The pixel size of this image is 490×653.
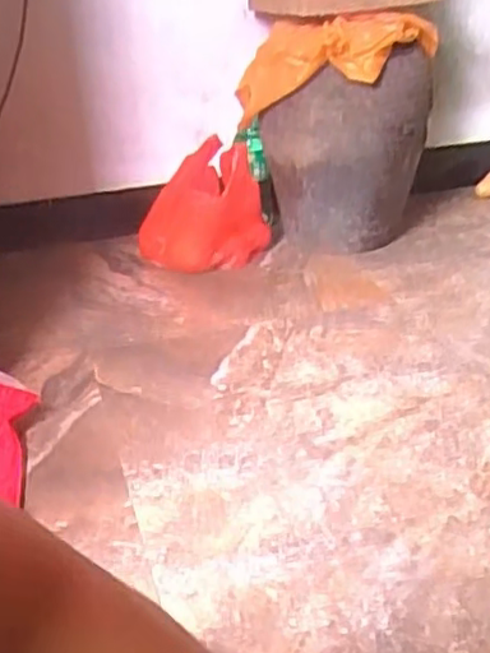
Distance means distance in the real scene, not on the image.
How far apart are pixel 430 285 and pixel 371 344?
0.952ft

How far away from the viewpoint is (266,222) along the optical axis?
6.022 feet

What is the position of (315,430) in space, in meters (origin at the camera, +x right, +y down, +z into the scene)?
(0.104, 0.154, 1.158)

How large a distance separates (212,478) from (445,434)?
0.348 m

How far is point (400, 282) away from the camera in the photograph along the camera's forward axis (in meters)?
1.637

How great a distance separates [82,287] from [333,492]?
0.814 meters

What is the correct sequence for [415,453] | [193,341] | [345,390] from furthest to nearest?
1. [193,341]
2. [345,390]
3. [415,453]

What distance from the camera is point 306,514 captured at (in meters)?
0.984

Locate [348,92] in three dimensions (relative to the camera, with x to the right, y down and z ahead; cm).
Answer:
(18.8, -42.8, 153.9)

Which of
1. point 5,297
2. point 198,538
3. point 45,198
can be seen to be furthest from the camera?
point 45,198

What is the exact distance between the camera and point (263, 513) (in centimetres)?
98.6

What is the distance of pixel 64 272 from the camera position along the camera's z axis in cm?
167.0

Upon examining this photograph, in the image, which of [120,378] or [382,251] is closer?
[120,378]

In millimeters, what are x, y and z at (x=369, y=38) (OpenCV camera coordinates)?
(223, -520, 1538)

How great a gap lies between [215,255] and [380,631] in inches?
41.82

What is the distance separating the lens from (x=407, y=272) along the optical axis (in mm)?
1671

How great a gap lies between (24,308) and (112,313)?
196mm

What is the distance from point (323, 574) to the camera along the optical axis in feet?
2.927

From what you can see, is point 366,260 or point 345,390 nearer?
point 345,390

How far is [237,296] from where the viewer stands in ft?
5.314

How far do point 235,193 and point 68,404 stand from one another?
2.104ft

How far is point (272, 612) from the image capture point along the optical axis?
834 mm
